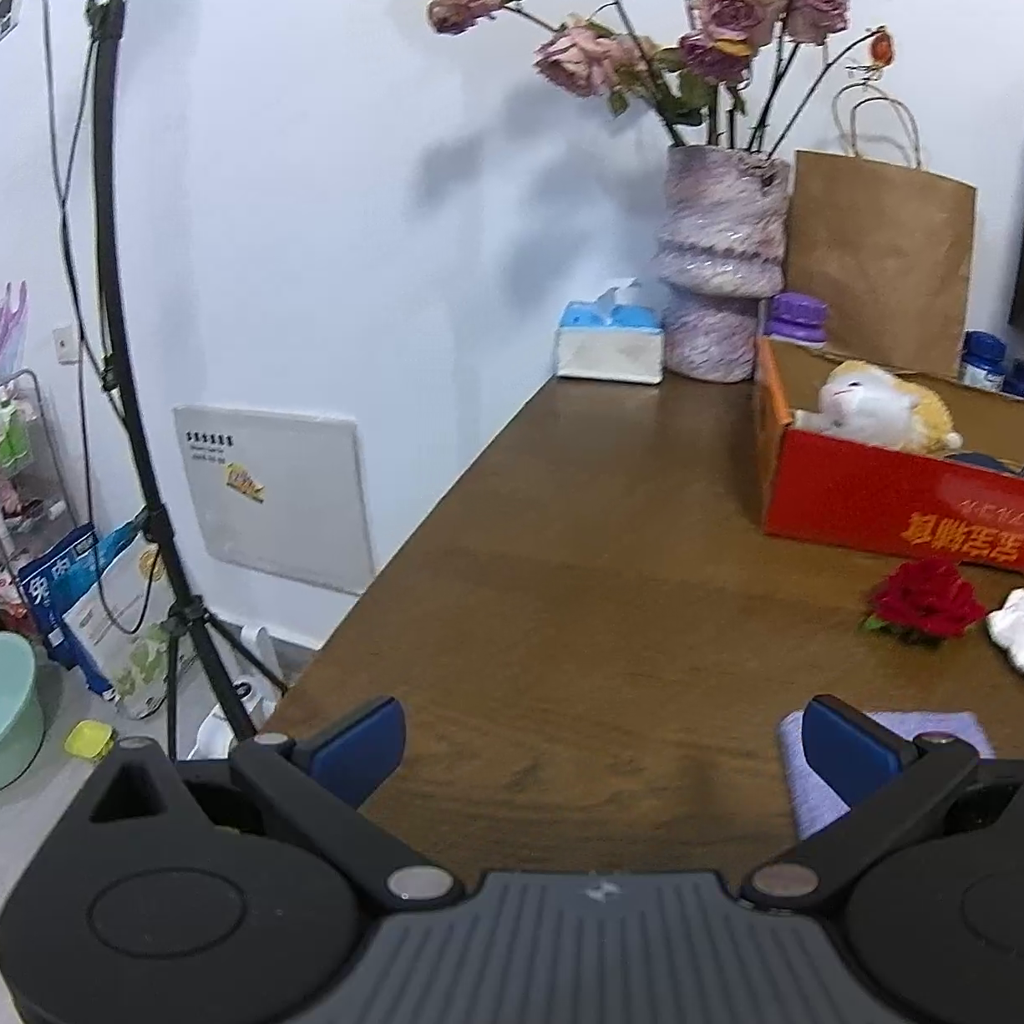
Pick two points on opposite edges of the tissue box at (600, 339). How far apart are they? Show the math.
True span: about 10.0 cm
Edges: (557, 336), (663, 344)
Apparent span = sqrt((663 - 557)^2 + (344 - 336)^2) = 106 px
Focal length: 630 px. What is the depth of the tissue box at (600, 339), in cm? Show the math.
Distance from the camera = focal length * true span / apparent span = 630 * 10.0 / 106 = 59.4 cm
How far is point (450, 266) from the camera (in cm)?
71.1
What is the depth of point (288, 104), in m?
0.608
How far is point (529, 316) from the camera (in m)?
0.729
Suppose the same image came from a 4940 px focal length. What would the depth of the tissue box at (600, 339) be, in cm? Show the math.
Distance from the camera = focal length * true span / apparent span = 4940 * 10.0 / 106 = 466.0 cm
